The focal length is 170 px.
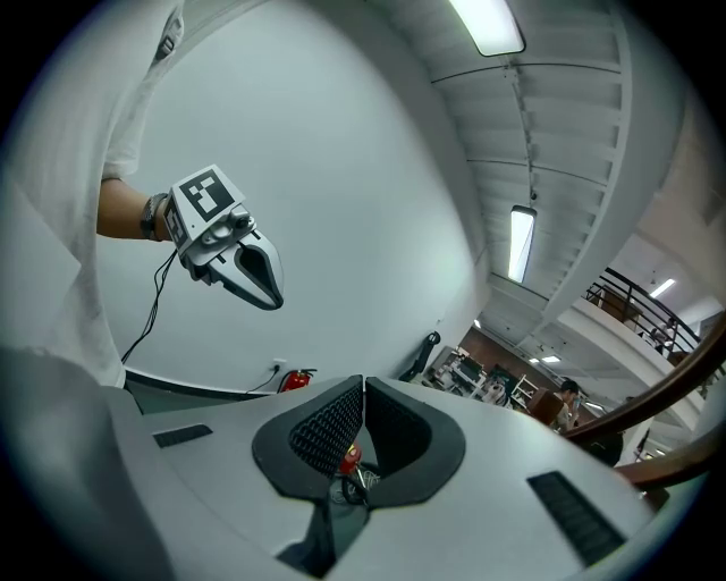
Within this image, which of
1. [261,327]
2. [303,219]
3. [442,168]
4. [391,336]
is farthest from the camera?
[391,336]

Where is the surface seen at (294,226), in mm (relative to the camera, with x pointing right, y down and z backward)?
(-329, -306, -743)

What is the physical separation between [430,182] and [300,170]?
2.906 feet

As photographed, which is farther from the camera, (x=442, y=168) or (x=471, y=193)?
(x=471, y=193)

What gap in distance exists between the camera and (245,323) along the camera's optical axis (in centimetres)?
79.2

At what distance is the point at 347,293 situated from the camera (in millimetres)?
1092

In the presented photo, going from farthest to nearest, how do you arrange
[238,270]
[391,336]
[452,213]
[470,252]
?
1. [470,252]
2. [391,336]
3. [452,213]
4. [238,270]

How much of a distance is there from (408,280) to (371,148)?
38.70 inches

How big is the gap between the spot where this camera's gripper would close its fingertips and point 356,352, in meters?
1.410

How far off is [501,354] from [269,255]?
23.843 ft

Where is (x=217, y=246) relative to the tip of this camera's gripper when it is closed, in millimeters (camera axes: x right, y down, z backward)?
(-170, -107, -59)

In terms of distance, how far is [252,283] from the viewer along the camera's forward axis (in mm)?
204

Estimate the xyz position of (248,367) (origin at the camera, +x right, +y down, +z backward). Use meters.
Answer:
(-0.722, 0.473, -0.903)

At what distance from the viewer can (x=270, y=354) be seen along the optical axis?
3.143ft

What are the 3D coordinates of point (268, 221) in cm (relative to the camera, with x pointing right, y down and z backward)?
(-42.4, -30.7, -66.8)

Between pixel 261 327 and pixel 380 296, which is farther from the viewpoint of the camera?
pixel 380 296

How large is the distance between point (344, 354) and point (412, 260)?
0.933 metres

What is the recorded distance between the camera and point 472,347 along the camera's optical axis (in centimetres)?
563.0

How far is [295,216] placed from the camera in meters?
0.723

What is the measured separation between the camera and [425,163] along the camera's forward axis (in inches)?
37.61

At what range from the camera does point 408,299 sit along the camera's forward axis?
1504 millimetres

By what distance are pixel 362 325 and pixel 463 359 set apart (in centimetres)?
502.7

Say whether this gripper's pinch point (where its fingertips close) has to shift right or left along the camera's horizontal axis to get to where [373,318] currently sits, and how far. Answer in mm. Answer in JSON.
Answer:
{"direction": "right", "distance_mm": 81}

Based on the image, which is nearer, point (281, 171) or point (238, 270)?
point (238, 270)

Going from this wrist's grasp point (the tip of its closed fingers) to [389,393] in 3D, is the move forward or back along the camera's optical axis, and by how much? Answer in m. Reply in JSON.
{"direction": "back", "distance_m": 0.018}

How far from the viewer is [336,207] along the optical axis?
0.807 metres

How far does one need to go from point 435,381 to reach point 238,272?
2.623 meters
